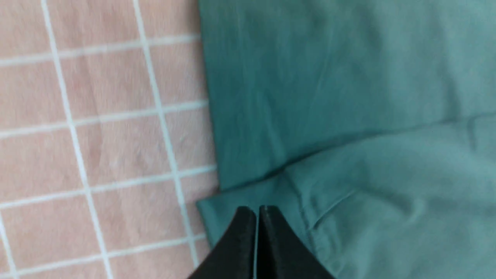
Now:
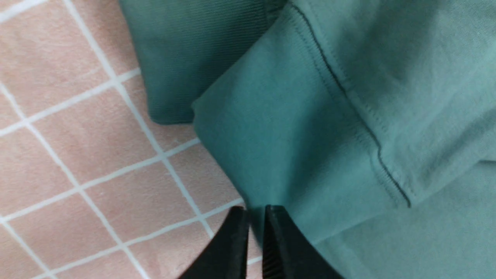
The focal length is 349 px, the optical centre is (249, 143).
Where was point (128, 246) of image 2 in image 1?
[76, 125]
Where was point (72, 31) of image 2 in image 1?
out of view
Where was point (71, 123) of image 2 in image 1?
out of view
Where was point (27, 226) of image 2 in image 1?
out of view
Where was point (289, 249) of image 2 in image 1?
on the gripper
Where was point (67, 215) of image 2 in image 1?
[28, 75]
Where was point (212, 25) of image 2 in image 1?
out of view
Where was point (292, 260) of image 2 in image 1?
on the gripper
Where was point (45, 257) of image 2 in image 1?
out of view
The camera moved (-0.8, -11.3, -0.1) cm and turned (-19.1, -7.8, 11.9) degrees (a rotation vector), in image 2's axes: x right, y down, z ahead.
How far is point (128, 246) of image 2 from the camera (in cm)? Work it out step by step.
Match in image 1: (76, 125)
Lens distortion: small
Corrected for the turn = (76, 125) rotated by (19.1, 7.8, -11.9) degrees = (112, 40)
Shift in y = 40 - 246 = -206 px
Pixels from centre = 40 - 143 = -103 px
Depth = (focal length · move down - pixels from centre · move ahead) / shift = (349 · (-11.3) - (-103) · (-0.1)) / (-206) = (-3943.7 - 10.3) / (-206) = -3954 / (-206) = 19.2 cm
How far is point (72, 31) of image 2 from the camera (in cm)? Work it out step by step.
Match in image 1: out of view, so can't triangulate
Depth by eye ≈ 14.8 cm
